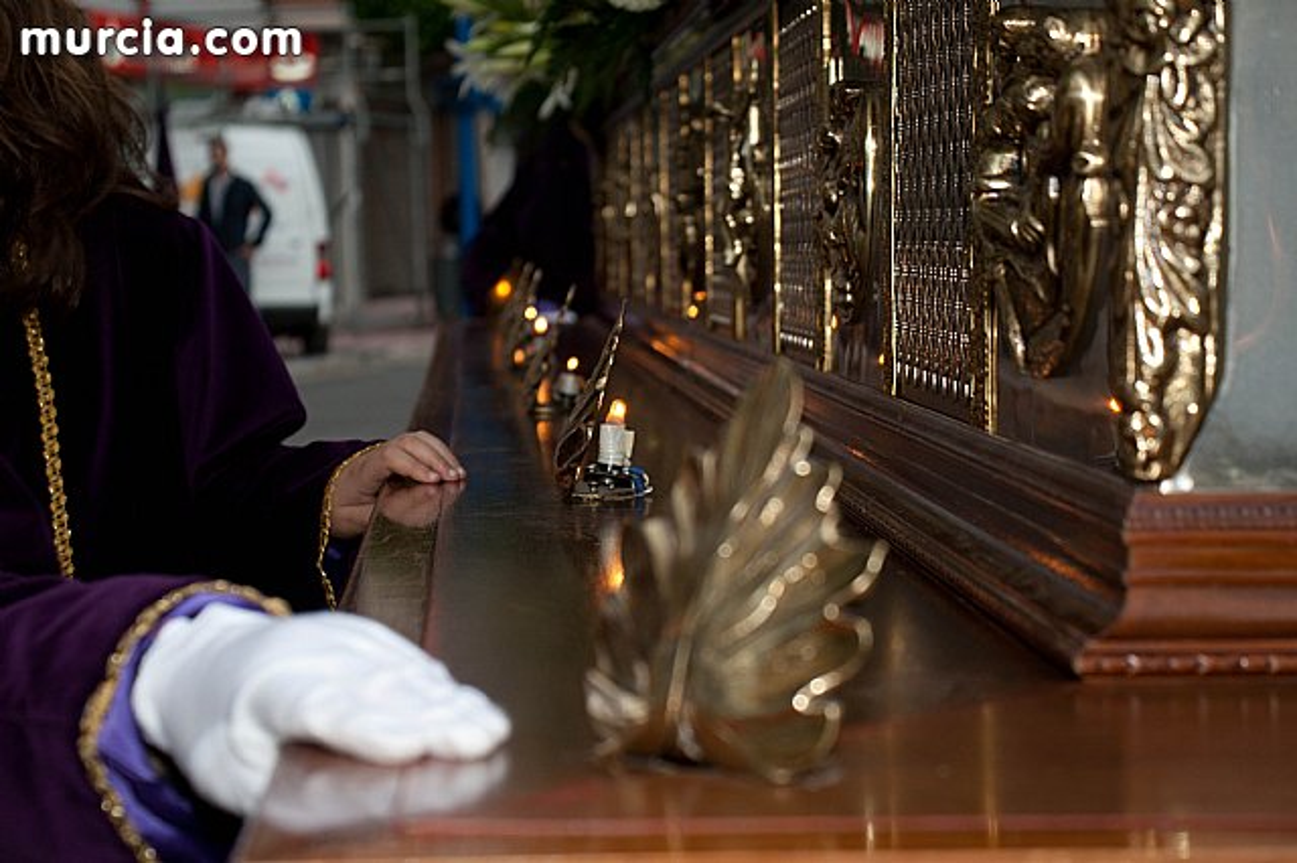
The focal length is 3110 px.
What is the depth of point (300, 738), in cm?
154.3
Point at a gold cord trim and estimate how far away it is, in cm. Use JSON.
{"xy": [49, 442], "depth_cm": 221.0}
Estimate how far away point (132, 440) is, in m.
2.28
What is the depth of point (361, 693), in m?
1.53
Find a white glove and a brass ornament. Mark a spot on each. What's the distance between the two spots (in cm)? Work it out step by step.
White glove: at (298, 697), depth ~ 153.0 cm
Brass ornament: at (736, 606), depth ~ 149.5 cm
Difference in the image plane ~ 21.9 cm
Depth difference = 153.0 - 149.5 = 3.5 cm
Distance = sqrt(difference in the image plane**2 + depth difference**2) = sqrt(21.9**2 + 3.5**2) = 22.2 cm
